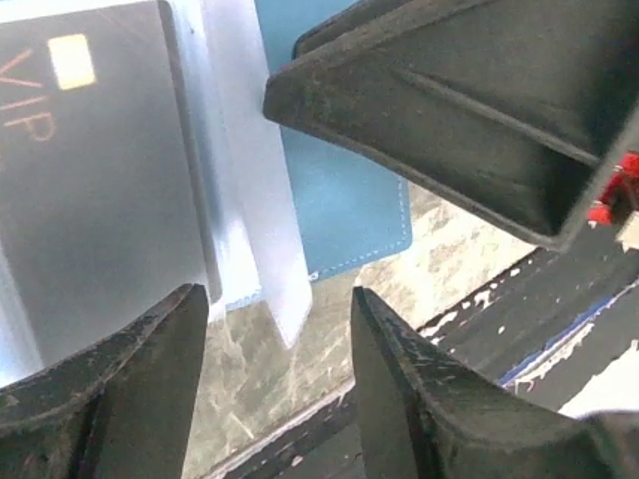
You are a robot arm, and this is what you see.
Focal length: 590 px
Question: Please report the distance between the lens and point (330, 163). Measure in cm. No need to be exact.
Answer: Point (330, 163) sits about 20 cm away.

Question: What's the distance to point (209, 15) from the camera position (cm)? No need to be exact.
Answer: I'd estimate 15 cm.

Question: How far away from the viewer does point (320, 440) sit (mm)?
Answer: Its depth is about 240 mm.

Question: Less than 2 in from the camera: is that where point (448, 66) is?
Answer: nope

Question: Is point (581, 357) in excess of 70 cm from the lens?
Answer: nope

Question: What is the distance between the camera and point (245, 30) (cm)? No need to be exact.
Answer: Roughly 16 cm.

